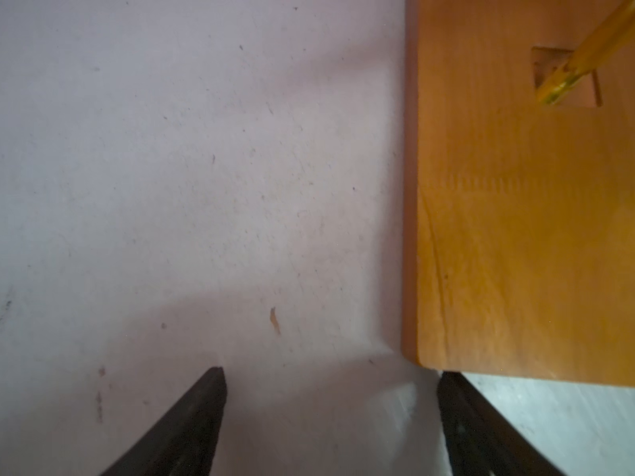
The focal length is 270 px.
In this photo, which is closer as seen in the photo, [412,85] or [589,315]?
[589,315]

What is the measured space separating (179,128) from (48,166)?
0.194ft

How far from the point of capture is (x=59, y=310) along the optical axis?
109 mm

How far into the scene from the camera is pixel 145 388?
102 mm

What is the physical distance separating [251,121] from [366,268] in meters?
0.082

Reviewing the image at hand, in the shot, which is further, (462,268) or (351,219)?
(351,219)

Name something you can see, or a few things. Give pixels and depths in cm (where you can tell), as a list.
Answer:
- wine glass rack (542, 247)
- pale table (109, 165): 12.3 cm

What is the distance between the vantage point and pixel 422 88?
10.7 centimetres

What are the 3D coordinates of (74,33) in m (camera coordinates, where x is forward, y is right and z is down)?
(0.141, -0.126, -0.099)

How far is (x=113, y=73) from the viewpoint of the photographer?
0.442ft

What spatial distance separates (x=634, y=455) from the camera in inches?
3.54

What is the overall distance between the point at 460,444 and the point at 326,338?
51 millimetres

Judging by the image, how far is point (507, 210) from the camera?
0.306 feet

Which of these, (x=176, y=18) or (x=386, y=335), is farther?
(x=176, y=18)

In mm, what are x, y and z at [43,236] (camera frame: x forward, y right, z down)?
(117, -115, -1)

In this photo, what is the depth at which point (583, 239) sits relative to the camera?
89mm

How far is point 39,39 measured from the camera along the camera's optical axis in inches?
5.56
